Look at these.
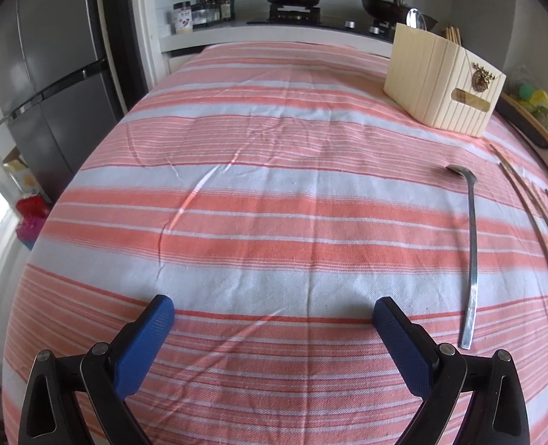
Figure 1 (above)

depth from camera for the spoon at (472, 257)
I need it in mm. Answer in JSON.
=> {"answer_mm": 124}
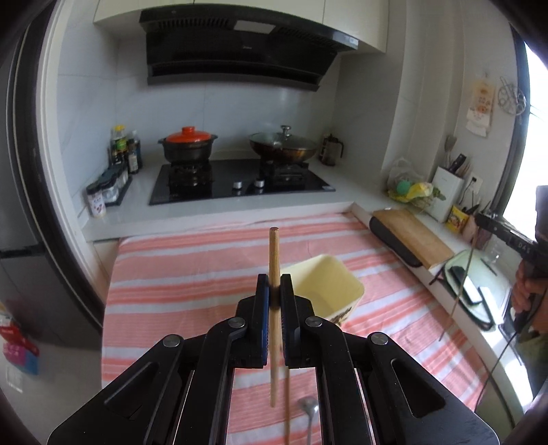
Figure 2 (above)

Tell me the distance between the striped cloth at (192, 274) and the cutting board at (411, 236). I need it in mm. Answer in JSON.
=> {"answer_mm": 706}
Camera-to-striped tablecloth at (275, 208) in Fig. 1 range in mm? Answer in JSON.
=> {"answer_mm": 147}
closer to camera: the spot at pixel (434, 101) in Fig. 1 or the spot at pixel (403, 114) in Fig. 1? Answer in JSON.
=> {"answer": "spot at pixel (434, 101) in Fig. 1"}
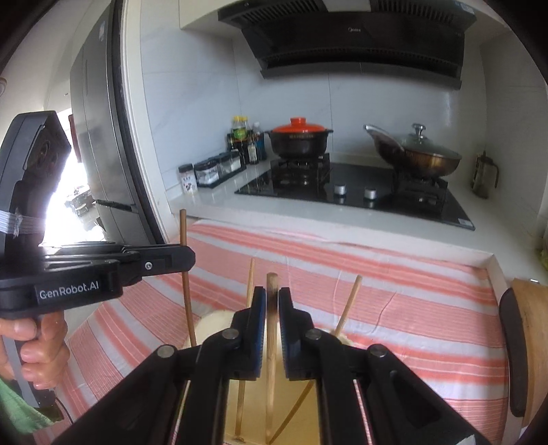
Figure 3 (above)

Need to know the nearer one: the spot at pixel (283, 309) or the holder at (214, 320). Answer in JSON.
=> {"answer": "spot at pixel (283, 309)"}
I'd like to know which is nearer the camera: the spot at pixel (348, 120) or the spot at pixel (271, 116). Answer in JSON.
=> {"answer": "spot at pixel (348, 120)"}
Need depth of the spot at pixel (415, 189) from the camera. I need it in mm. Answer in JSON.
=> {"answer_mm": 535}
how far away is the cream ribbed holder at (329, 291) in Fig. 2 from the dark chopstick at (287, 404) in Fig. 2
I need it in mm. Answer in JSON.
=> {"answer_mm": 260}
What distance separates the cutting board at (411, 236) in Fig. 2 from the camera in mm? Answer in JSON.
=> {"answer_mm": 624}
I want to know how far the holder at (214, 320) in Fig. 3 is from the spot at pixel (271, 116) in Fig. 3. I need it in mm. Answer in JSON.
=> {"answer_mm": 1019}
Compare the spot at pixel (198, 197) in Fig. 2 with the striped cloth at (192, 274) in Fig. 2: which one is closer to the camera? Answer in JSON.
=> {"answer": "striped cloth at (192, 274) in Fig. 2"}
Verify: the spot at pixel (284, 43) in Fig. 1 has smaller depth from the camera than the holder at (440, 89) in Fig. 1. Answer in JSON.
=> {"answer": false}
